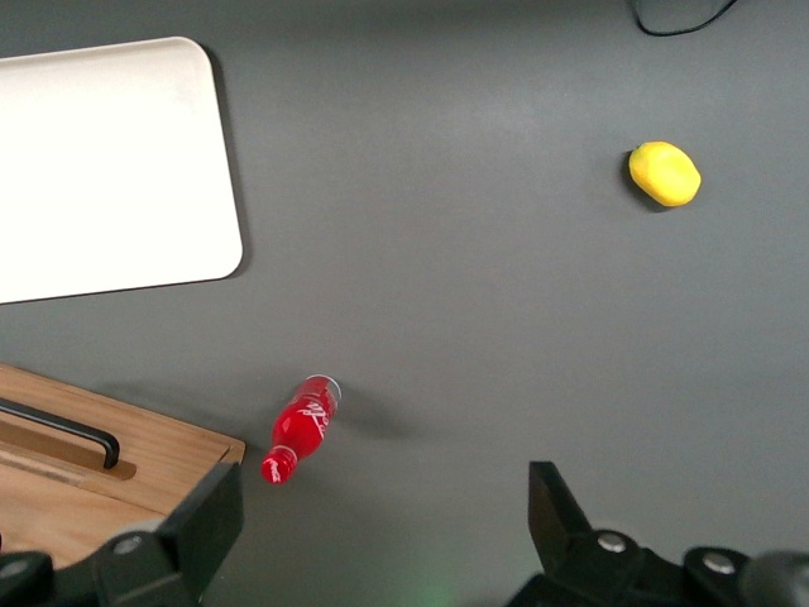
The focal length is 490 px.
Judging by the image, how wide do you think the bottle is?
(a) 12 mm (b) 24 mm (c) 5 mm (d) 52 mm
d
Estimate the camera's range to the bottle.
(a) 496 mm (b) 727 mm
a
